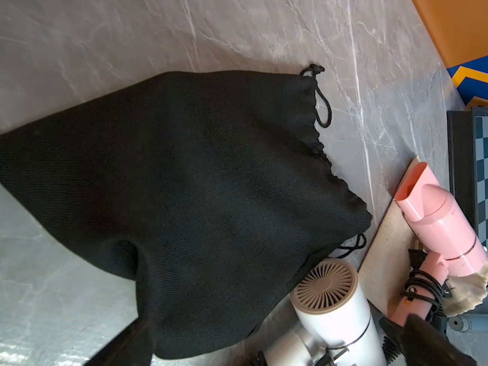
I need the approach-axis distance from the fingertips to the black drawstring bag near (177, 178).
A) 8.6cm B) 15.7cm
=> A)
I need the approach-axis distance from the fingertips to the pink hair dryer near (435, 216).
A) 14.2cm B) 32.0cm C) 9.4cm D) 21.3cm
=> D)
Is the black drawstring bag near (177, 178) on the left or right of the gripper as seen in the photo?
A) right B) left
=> B)
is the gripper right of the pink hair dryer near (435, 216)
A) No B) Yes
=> A)
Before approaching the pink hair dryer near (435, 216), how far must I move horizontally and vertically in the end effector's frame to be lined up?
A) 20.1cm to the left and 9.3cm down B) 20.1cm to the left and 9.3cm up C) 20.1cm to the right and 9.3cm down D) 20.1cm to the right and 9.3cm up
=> C)
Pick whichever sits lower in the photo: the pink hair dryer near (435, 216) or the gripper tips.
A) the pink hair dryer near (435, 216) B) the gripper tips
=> B)
